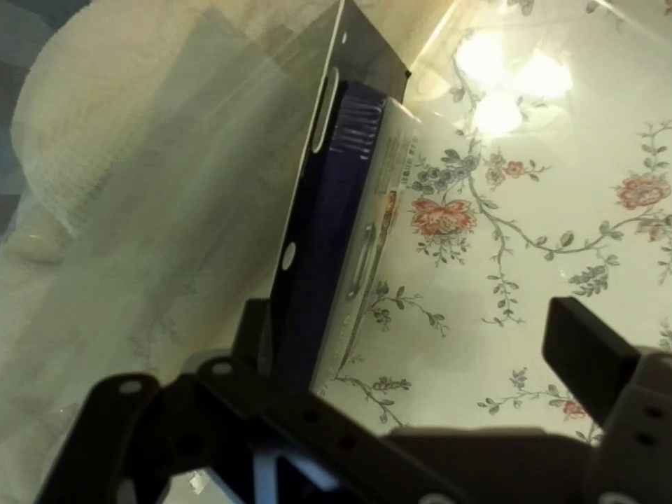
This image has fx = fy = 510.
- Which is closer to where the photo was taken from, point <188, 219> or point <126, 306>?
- point <188, 219>
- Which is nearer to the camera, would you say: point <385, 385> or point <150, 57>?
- point <150, 57>
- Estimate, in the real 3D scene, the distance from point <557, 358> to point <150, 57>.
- 24 centimetres
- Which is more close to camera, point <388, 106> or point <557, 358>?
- point <557, 358>
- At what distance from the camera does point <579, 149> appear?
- 30 centimetres
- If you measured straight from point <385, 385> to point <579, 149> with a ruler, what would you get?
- 19 centimetres
